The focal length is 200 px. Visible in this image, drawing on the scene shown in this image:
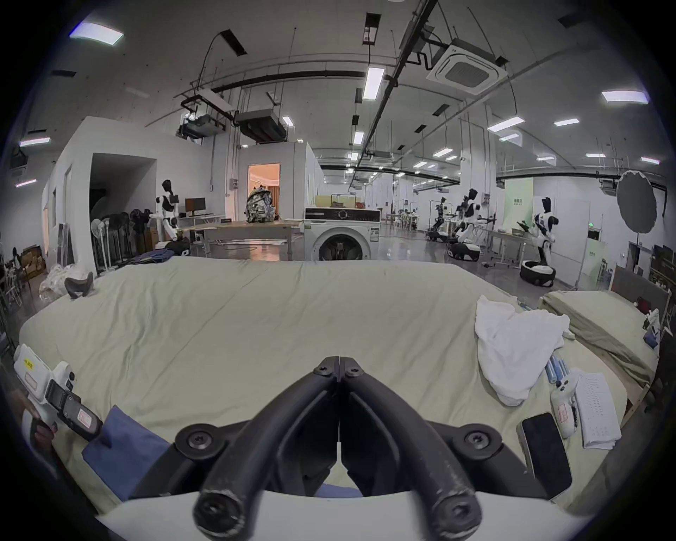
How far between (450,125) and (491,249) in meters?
4.728

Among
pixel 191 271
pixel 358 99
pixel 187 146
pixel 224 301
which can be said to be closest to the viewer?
pixel 224 301

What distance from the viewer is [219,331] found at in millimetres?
399

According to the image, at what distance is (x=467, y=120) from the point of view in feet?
14.693

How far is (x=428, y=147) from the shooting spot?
6761mm

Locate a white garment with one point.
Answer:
(512, 341)

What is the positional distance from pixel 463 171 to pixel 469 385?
24.222 ft

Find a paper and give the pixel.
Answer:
[600,409]

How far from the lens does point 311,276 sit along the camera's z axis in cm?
78.0

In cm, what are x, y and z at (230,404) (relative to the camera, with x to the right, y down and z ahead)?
(-16.6, 20.6, 23.5)

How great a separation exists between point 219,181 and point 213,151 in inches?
42.97

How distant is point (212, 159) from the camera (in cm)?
485.8

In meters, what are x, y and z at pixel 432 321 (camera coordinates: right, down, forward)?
(0.247, 0.131, 0.475)

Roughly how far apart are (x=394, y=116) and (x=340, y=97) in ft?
8.443

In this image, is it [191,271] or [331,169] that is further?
[331,169]

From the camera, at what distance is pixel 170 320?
0.400 meters

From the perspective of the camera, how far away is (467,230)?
3.667m

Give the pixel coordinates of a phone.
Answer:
(544,449)

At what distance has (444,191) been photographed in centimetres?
666.9
